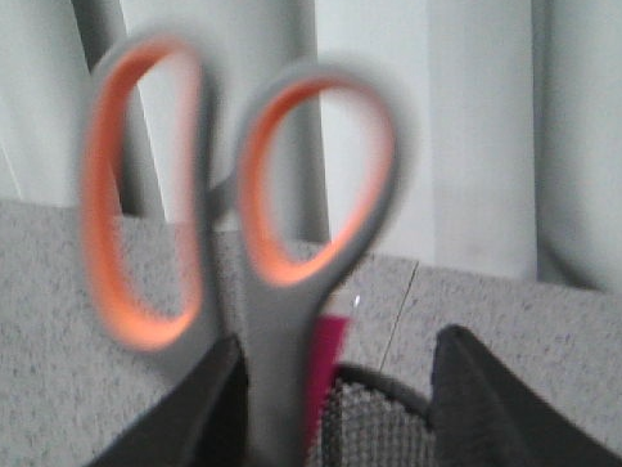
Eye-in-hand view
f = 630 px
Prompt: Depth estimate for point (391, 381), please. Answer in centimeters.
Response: ~16.8 centimeters.

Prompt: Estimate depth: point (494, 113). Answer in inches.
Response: ~13.2 inches.

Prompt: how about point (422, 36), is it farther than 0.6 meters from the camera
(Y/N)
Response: N.

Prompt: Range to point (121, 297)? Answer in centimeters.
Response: ~15.2 centimeters.

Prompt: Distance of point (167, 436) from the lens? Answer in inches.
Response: ~3.2 inches.

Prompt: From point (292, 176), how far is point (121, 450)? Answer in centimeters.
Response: ~34.6 centimeters.

